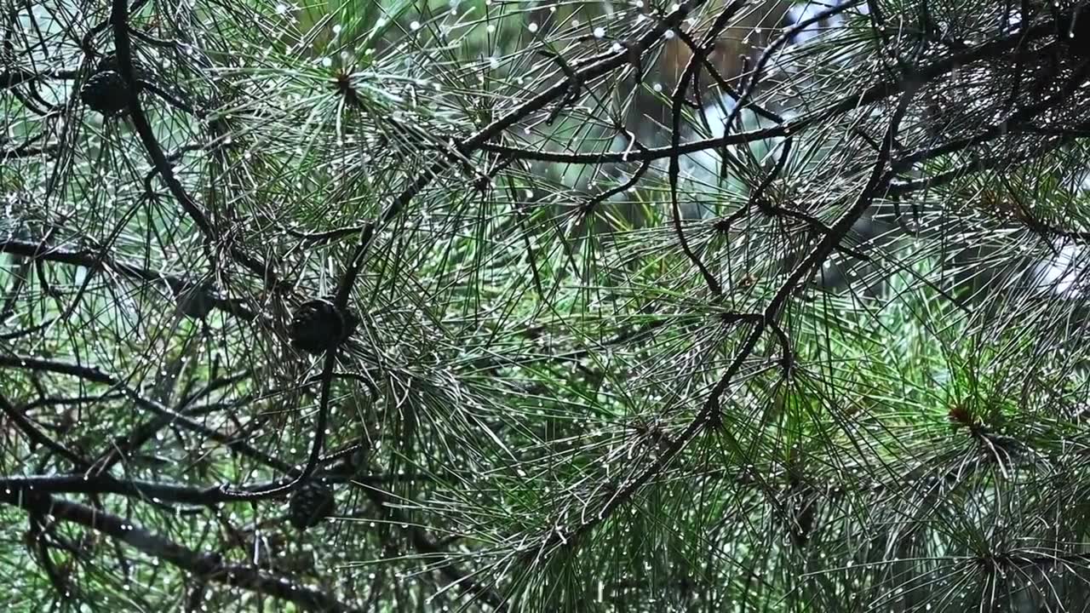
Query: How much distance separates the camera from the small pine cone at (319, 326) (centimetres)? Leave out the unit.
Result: 127.9
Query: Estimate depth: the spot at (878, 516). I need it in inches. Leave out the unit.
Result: 65.3
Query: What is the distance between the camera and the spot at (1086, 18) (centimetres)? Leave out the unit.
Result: 125.6
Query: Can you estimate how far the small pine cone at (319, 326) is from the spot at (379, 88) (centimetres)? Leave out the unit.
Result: 18.7
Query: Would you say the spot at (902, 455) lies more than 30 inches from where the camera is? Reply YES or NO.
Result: YES.
